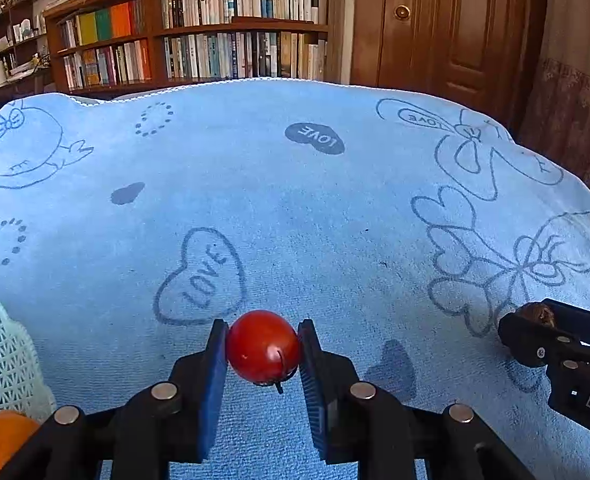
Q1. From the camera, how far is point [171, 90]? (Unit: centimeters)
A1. 41.3

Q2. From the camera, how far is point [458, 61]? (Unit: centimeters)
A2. 110.8

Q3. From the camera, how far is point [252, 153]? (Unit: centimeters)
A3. 31.9

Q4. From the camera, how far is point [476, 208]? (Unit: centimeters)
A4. 28.0

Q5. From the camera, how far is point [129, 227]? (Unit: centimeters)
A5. 22.5

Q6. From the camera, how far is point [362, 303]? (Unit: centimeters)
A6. 19.2

